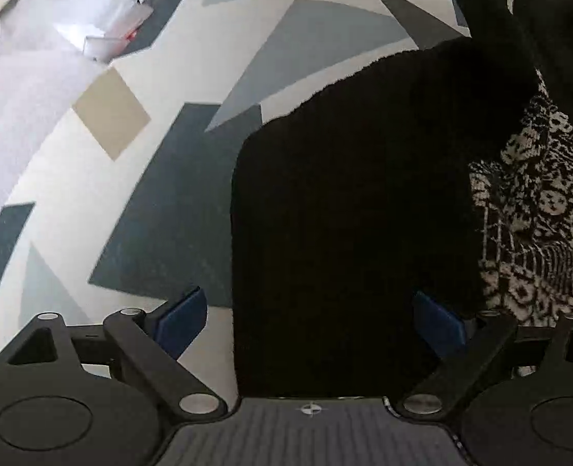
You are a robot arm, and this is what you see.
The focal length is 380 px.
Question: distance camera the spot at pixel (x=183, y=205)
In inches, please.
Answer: I'd say 8.2 inches.

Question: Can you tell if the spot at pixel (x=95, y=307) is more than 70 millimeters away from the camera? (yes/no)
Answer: Yes.

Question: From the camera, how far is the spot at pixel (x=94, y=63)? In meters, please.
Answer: Close to 0.275 meters.

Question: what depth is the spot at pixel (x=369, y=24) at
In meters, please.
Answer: 0.265 meters, roughly.

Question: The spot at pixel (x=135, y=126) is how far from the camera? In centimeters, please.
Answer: It's 23.9 centimeters away.

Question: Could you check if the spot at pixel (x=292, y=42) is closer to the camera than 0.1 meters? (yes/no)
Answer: No.

